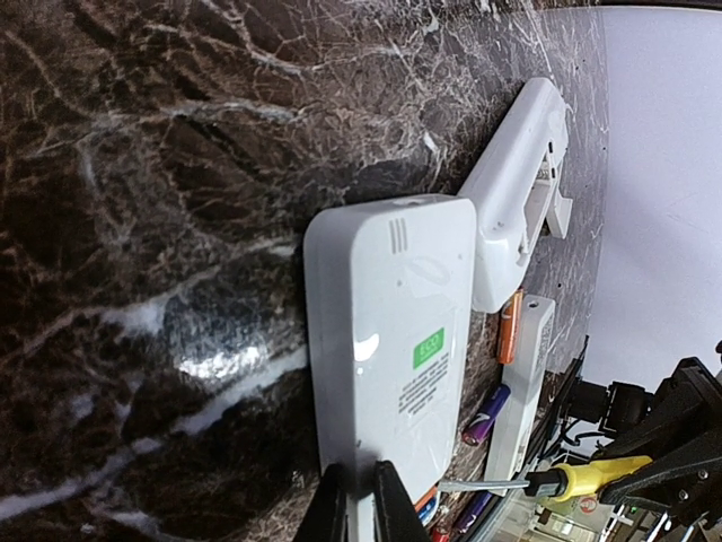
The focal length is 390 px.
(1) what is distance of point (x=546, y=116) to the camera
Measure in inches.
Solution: 5.5 inches.
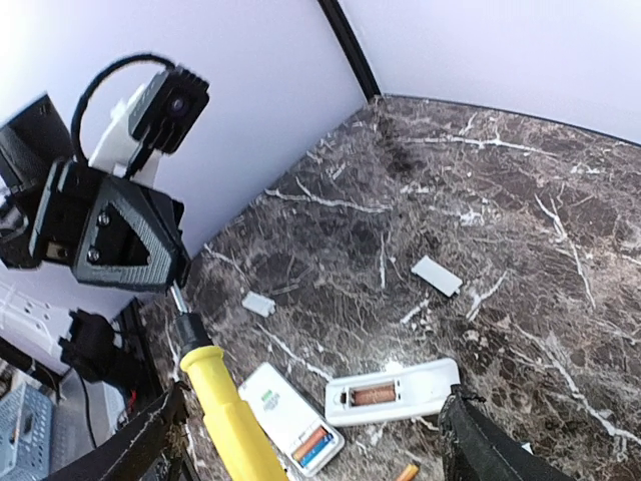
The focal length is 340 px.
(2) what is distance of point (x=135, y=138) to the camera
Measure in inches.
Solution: 7.2 inches.
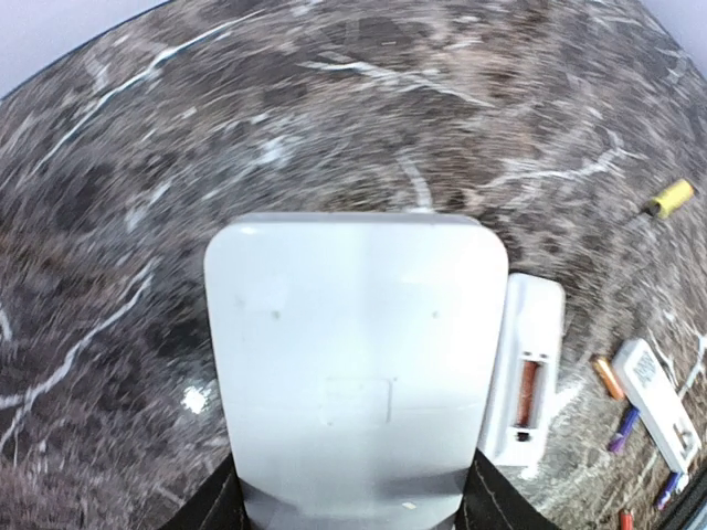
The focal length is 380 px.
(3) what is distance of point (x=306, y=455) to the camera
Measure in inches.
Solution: 2.8 inches.
